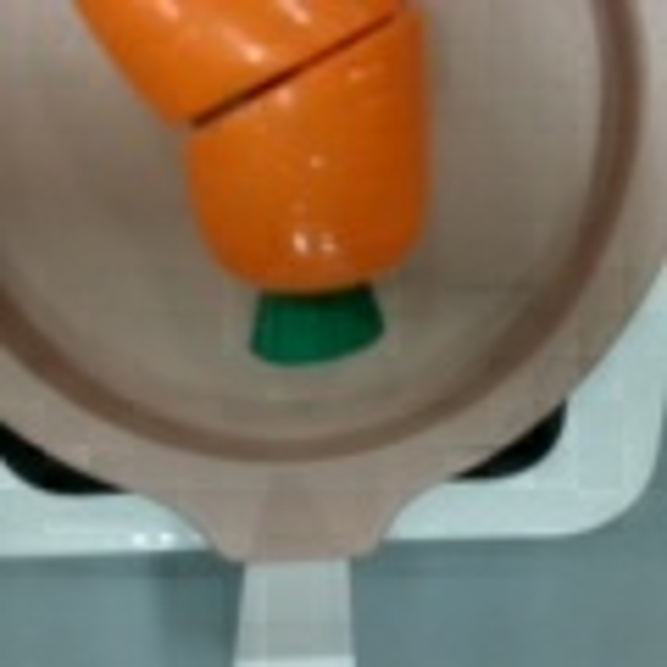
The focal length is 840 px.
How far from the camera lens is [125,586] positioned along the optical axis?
22.0cm

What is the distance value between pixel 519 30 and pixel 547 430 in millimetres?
80

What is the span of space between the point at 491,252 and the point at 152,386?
6.5 cm

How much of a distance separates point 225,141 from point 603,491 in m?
0.109

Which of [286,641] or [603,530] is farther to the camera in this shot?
[603,530]

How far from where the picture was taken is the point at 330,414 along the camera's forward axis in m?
0.156

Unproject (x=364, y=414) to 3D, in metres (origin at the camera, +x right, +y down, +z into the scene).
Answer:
(0.001, 0.010, 0.155)

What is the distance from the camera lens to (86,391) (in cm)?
14.6

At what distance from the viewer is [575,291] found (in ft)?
0.458

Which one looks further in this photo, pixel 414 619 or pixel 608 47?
pixel 414 619

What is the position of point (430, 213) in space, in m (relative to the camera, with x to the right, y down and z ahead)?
(0.012, -0.026, 0.143)

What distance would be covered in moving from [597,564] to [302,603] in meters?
0.106

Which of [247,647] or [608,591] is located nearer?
[247,647]

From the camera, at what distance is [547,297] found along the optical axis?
14.3 centimetres

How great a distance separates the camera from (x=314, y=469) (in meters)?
0.150

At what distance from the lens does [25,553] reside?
0.175m

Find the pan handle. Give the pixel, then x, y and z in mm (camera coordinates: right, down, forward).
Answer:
(297, 614), at (-11, 43, 144)

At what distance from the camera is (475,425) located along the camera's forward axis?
0.485 ft

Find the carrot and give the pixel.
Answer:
(297, 152)
